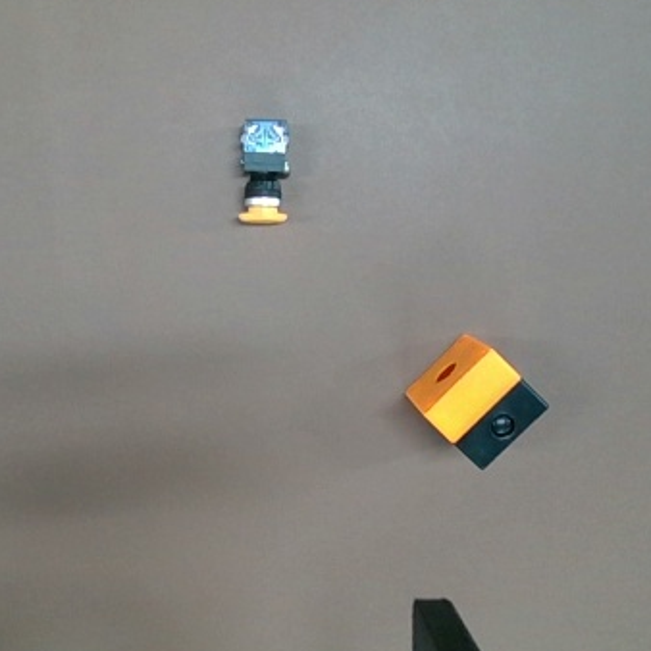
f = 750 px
For the block located at column 476, row 399, the width is 90 millimetres.
